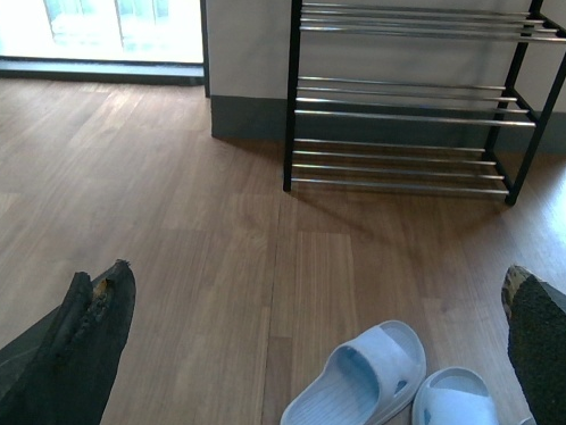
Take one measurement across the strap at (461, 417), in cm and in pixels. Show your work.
Actual size ≈ 9.3 cm
Edge pixels: (418, 417), (497, 417)
Size in pixels = 497 − 418 = 79 px
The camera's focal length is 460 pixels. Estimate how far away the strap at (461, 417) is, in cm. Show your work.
Depth = focal length × actual size ÷ size in pixels = 460 × 9.3 ÷ 79 = 54.2 cm
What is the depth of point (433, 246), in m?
0.84
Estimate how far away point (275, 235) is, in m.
0.86
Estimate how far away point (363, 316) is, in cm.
71.2
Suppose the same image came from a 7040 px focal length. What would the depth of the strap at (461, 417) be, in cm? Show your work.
Depth = focal length × actual size ÷ size in pixels = 7040 × 9.3 ÷ 79 = 828.8 cm
